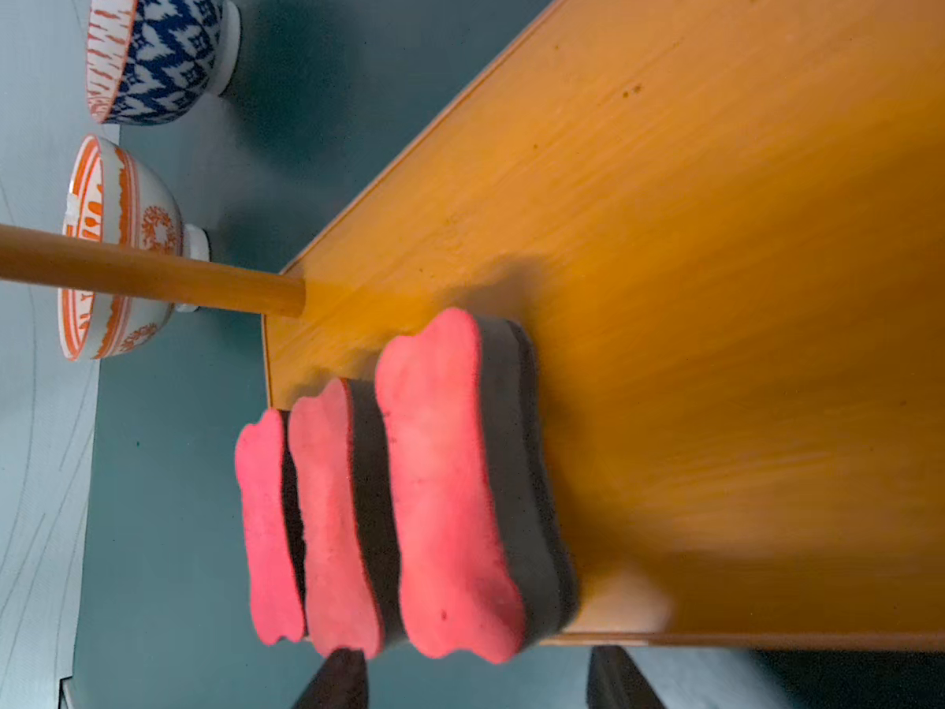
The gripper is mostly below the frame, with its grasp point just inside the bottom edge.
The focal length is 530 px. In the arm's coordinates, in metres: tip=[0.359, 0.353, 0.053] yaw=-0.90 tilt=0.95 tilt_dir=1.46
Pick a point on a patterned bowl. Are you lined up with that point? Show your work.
Patterned bowl: at (165, 24)
Spot straight below the gripper: (537, 670)
Gap right in the picture ~ -0.188 m
Gap up in the picture ~ 0.228 m
Picture right, in the arm's axes = (cos(yaw), sin(yaw)) = (cos(-0.90), sin(-0.90)) = (0.622, -0.783)
Picture up, in the arm's axes = (-sin(yaw), cos(yaw)) = (0.783, 0.622)
Move = gap right * picture right + gap up * picture up = -0.188 * (0.622, -0.783) + 0.228 * (0.783, 0.622) = (0.062, 0.289) m
Target = tip + move = (0.359, 0.353) + (0.062, 0.289) = (0.421, 0.642) m
Distance to move = sqrt(0.062**2 + 0.289**2) = 0.296 m
Lined up (within 0.02 m)? 0.296 >= 0.02, so no
